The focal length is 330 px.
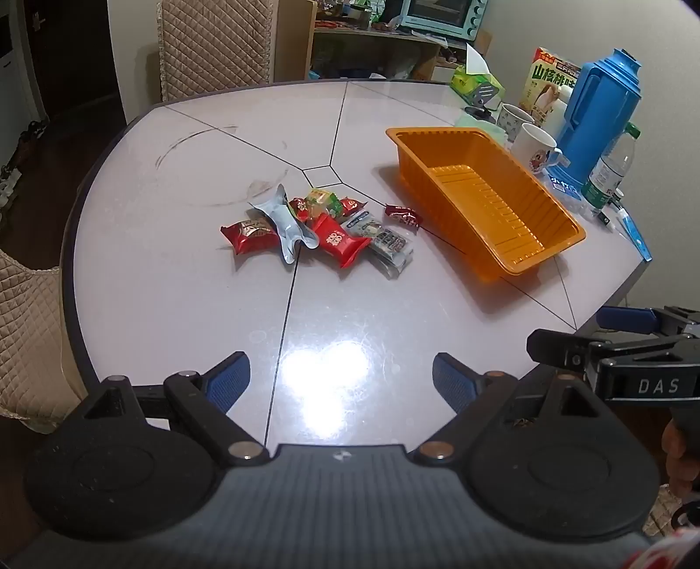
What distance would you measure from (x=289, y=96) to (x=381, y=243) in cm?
45.3

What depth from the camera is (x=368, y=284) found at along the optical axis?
356 millimetres

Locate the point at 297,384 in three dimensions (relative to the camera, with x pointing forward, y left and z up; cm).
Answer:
(28.2, 4.0, -9.6)

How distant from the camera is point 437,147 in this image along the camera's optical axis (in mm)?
485

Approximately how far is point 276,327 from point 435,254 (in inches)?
8.44

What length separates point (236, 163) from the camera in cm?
44.9

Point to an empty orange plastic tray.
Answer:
[547,244]

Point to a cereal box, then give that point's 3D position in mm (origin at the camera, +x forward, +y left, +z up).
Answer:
(547,83), at (608, -531, 500)

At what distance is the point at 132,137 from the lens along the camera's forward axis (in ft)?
1.549

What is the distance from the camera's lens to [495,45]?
1.122m

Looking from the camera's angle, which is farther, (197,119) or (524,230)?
(197,119)

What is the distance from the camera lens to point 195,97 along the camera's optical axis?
575 millimetres

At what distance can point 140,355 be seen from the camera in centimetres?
26.8

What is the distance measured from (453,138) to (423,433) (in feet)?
1.461

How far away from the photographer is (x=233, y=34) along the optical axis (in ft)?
2.981

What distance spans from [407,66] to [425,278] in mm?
1339

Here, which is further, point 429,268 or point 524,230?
point 524,230

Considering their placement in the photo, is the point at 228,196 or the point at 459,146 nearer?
the point at 228,196

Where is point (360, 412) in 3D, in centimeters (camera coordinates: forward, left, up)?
(27.4, -1.7, -12.1)
